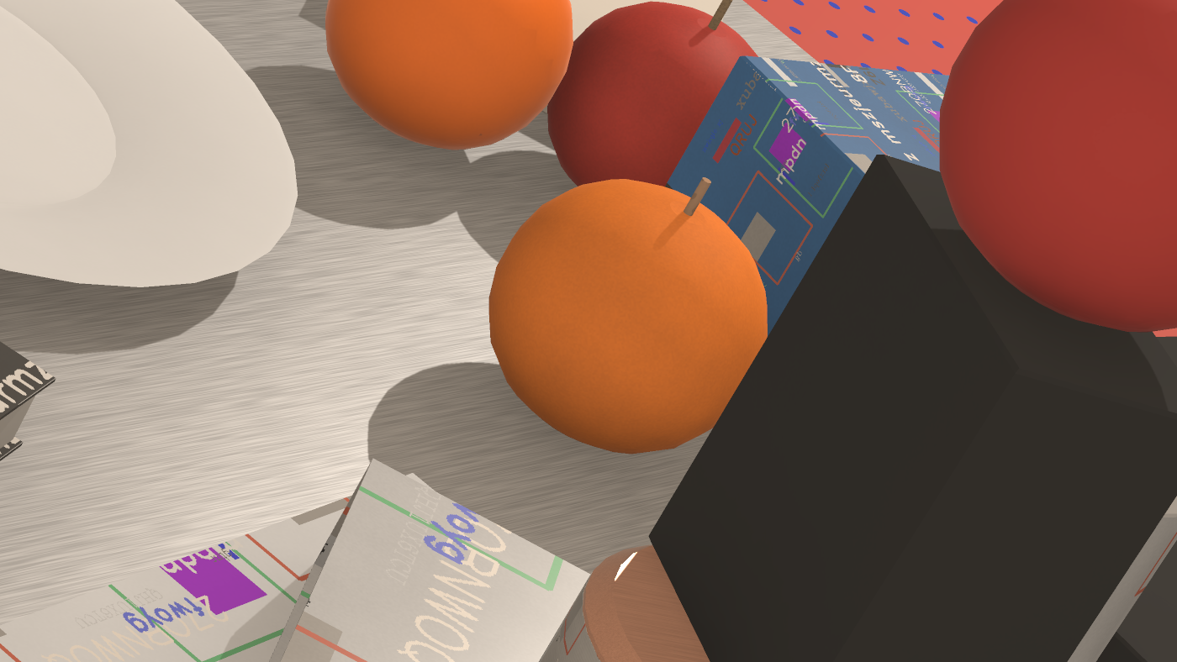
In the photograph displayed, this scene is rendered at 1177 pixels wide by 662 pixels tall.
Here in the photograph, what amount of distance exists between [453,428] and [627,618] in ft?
0.867

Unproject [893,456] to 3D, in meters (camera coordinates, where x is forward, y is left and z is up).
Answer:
(0.772, -0.055, -0.022)

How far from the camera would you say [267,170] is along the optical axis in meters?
1.106

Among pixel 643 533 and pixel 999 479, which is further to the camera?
pixel 643 533

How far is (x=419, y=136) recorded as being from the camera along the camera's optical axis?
46.47 inches

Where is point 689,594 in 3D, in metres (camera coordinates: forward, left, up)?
(0.820, -0.019, -0.050)

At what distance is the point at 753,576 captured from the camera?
80.2 cm

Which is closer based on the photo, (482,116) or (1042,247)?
(1042,247)

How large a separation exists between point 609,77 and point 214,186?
0.147 metres

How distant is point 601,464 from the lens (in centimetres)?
109.0

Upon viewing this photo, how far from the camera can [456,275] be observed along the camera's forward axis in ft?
3.742

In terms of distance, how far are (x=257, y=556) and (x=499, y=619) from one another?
0.062m

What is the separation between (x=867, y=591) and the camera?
769mm

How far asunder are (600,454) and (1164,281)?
36.2 cm

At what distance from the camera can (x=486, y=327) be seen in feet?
3.686

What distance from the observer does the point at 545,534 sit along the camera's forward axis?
1045mm

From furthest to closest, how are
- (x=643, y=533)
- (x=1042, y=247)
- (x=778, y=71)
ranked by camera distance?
(x=778, y=71)
(x=643, y=533)
(x=1042, y=247)

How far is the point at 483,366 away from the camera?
1.104 metres

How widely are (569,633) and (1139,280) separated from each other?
0.450 feet

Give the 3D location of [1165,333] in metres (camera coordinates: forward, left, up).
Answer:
(1.354, -0.181, -0.001)

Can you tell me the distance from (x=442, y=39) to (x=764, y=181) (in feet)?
0.316

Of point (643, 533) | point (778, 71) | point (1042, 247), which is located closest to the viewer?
point (1042, 247)

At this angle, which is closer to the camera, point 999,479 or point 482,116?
point 999,479
